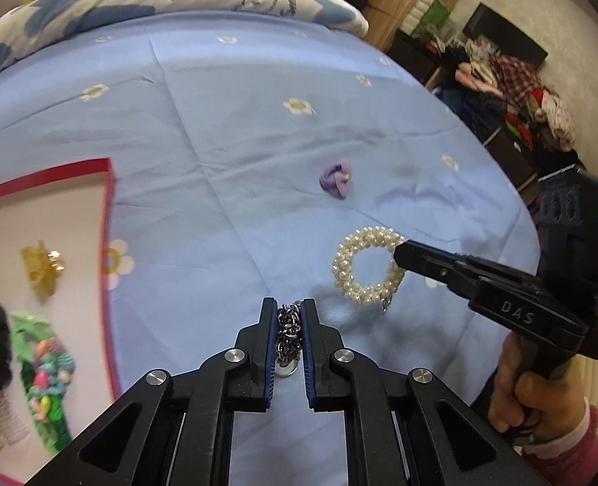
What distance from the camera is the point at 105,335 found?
122mm

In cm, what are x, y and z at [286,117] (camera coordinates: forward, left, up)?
(33.6, 1.6, 18.0)

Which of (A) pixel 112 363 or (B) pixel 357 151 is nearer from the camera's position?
(A) pixel 112 363

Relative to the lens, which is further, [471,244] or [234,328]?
[471,244]

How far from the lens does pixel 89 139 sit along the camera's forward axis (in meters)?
0.21

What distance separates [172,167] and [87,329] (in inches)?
6.89

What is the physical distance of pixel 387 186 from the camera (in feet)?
1.07

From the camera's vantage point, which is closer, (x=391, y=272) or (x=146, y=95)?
(x=391, y=272)

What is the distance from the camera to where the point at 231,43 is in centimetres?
43.5

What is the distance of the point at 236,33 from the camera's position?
482 mm

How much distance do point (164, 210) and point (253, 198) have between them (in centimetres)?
8.7

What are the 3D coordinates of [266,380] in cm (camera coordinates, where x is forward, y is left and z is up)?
(7.5, 1.0, -4.5)

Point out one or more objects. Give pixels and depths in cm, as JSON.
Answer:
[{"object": "bedsheet", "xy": [224, 142], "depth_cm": 27.2}]

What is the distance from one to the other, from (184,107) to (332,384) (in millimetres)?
346

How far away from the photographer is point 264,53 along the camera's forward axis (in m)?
0.45

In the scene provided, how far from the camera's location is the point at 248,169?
0.865ft

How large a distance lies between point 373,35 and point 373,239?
2258 mm

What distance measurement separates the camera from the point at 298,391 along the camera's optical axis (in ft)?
0.54
